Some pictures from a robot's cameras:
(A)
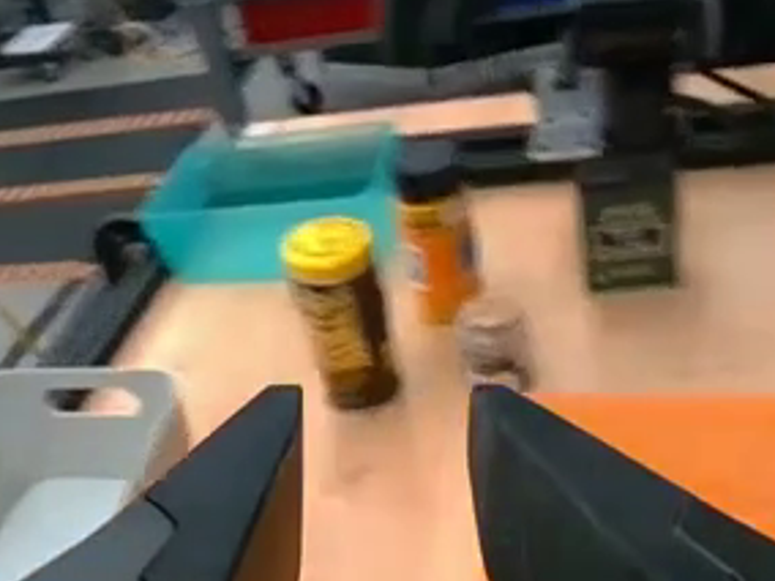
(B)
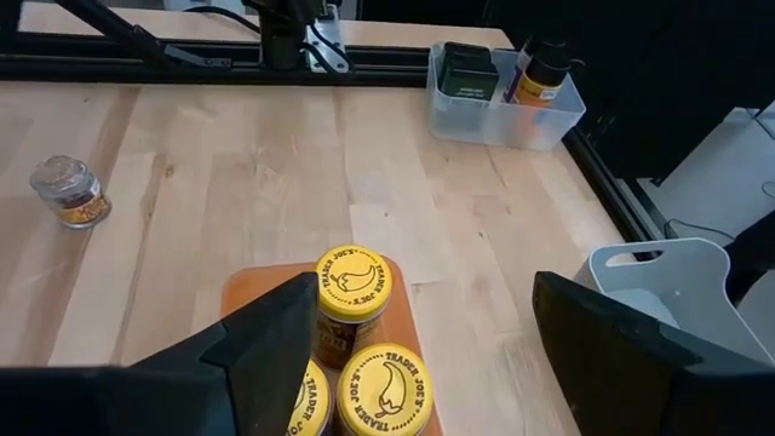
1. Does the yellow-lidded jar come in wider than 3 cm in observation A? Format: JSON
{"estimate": true}
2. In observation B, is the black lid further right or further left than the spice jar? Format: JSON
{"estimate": "right"}
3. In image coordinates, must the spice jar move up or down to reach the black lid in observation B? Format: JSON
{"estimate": "up"}
